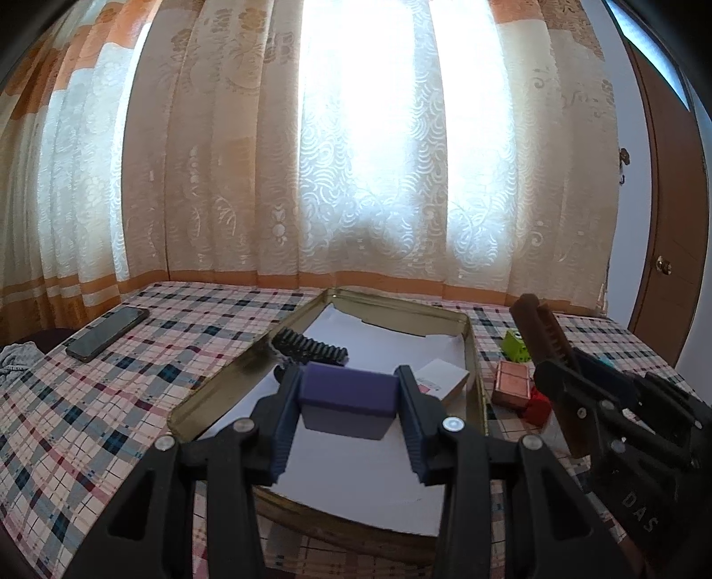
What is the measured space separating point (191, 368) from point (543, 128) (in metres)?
0.705

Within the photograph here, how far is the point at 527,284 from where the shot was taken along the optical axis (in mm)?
485

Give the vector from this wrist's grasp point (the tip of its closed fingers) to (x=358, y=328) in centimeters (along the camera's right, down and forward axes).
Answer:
(1.5, -0.3, 23.1)

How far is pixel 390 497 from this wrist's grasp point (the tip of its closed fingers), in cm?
9.7

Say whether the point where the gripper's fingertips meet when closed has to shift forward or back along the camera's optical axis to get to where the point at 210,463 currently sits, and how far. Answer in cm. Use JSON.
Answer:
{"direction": "back", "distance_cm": 7.2}

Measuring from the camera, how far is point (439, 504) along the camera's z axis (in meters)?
0.136

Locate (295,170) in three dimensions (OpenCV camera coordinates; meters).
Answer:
(-0.090, -0.228, 0.417)

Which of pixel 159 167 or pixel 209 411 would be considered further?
pixel 159 167

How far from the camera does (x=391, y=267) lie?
1.652 ft

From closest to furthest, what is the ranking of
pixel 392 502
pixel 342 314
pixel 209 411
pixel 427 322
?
pixel 392 502
pixel 209 411
pixel 427 322
pixel 342 314

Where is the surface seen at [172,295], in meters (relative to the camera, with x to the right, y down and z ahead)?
(-0.344, -0.019, 0.454)

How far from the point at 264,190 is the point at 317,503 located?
458mm

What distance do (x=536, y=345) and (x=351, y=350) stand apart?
0.221 meters

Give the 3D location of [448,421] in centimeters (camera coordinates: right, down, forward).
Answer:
(3.2, 3.7, 7.8)

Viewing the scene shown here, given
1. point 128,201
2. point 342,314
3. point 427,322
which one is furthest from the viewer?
point 128,201

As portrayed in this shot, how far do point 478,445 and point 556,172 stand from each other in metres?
0.574

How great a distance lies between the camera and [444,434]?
2.86 inches

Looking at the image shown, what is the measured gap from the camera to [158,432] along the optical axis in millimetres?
172

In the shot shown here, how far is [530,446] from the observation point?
6.0 cm

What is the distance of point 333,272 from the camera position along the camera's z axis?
516mm

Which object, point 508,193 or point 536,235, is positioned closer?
point 508,193

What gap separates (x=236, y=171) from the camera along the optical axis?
1.409 ft

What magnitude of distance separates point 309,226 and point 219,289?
219 mm

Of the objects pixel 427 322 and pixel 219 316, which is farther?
pixel 219 316

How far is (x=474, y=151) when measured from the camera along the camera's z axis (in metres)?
0.387

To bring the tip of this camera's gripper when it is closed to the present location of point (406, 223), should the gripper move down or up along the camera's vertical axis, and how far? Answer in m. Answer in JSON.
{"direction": "up", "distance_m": 0.178}

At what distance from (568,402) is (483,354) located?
0.854ft
